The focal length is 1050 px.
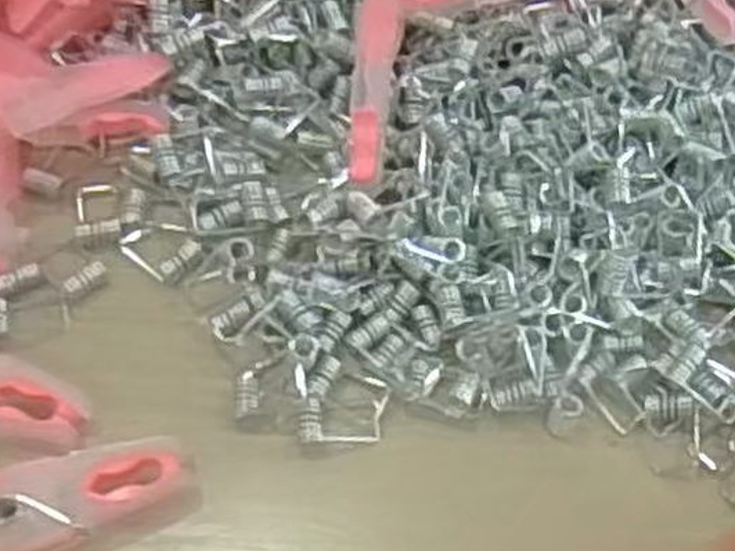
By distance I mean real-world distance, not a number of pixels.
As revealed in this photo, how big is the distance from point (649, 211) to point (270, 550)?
0.482 feet

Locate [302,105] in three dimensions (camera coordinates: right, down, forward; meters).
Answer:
(-0.020, -0.055, 0.351)

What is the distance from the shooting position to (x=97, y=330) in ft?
1.04

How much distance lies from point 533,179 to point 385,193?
0.05m

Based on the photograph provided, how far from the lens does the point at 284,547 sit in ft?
0.90

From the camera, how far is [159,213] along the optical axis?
337 millimetres

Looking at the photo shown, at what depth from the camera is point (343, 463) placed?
0.936ft

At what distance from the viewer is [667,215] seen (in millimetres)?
309

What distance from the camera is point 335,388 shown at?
0.973 ft

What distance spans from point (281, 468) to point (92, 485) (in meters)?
0.05

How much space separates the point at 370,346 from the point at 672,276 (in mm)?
91

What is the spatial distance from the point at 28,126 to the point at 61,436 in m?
0.10

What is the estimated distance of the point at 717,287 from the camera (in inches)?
11.65

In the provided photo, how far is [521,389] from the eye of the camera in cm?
28.7

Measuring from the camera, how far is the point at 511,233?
306 millimetres

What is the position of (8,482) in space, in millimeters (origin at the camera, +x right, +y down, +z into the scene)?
(-89, 53, 279)

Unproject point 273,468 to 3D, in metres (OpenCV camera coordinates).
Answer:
(-0.024, 0.052, 0.287)

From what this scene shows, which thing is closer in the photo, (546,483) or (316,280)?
(546,483)

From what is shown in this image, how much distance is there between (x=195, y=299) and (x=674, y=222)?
0.14 metres
